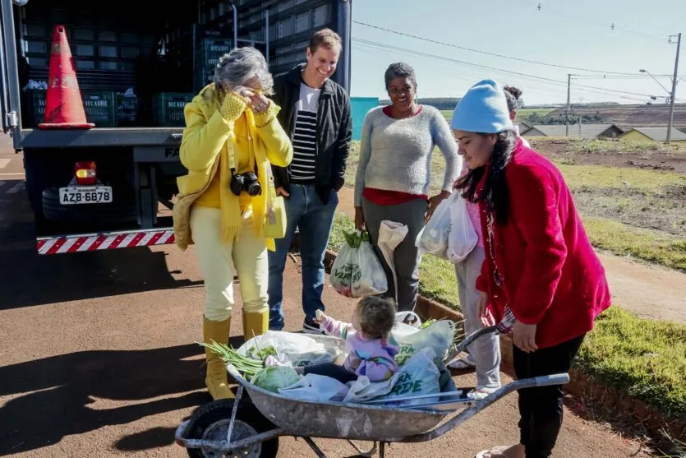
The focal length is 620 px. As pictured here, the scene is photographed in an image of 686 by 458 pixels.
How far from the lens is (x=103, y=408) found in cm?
381

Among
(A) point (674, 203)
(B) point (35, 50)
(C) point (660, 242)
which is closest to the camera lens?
(C) point (660, 242)

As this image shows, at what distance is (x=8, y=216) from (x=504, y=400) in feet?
29.8

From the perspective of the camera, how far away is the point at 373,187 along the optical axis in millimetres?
4434

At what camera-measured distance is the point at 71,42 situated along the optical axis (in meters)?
9.66

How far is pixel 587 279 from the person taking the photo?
8.52 feet

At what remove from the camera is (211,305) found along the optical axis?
369 centimetres

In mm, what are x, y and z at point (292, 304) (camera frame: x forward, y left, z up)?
(5777, 478, -709)

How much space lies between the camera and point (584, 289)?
8.52ft

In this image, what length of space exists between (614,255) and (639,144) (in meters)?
28.0

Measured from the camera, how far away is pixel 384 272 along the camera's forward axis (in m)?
4.46

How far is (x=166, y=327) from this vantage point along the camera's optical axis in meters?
5.20

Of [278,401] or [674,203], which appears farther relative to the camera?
[674,203]

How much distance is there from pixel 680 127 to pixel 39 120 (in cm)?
7288

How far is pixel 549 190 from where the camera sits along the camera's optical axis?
2445mm

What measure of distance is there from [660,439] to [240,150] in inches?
114

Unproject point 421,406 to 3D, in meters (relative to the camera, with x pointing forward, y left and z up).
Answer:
(2.46, -0.31, -0.71)

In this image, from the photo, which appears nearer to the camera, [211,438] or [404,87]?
[211,438]

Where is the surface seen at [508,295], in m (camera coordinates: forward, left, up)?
(2.77, -0.75, -0.30)

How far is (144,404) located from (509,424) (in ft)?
7.40

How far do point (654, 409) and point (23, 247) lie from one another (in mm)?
7567

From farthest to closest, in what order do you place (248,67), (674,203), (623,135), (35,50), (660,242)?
(623,135) → (674,203) → (35,50) → (660,242) → (248,67)

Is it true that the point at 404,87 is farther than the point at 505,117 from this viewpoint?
Yes
